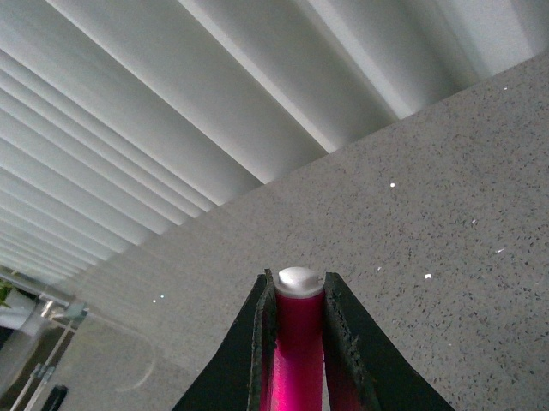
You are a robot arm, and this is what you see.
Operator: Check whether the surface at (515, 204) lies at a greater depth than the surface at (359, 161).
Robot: no
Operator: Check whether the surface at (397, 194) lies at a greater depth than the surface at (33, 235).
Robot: no
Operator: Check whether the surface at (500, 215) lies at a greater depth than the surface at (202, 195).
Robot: no
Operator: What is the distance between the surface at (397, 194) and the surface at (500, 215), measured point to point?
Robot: approximately 10.0 cm
